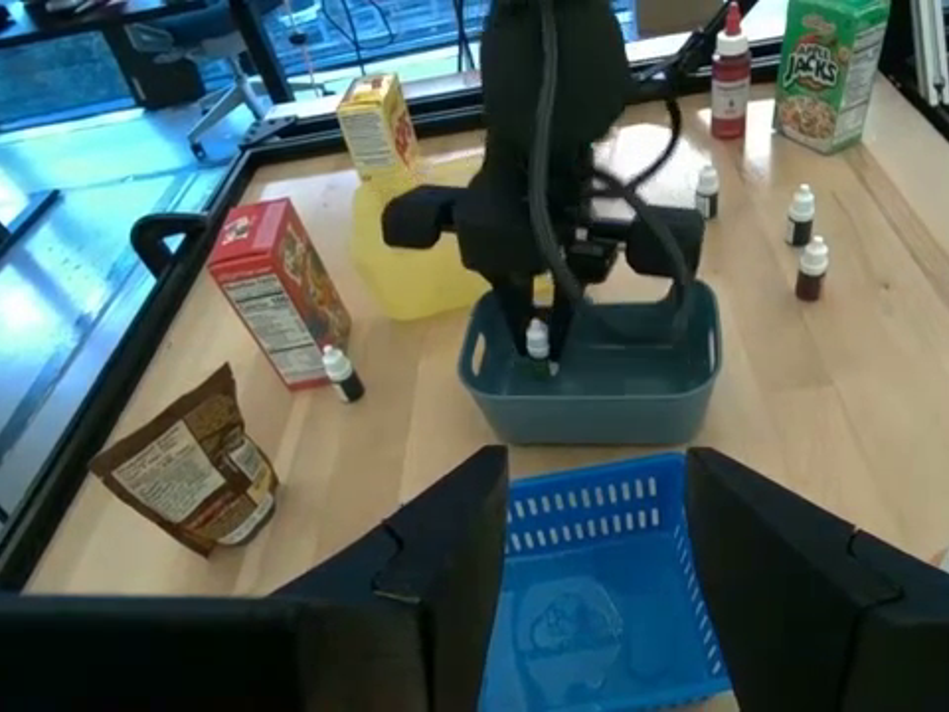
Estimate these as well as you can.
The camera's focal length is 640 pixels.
Query: which way should the red carton near (267, 273) move sideways to be horizontally centered in the image? one word please.
Result: right
Query: In the wrist camera image, does the red carton near (267, 273) need to be moved right or left to be at the blue tray near (602, 635)?
Result: right
Query: is the red carton near (267, 273) more than 4 cm across
Result: Yes
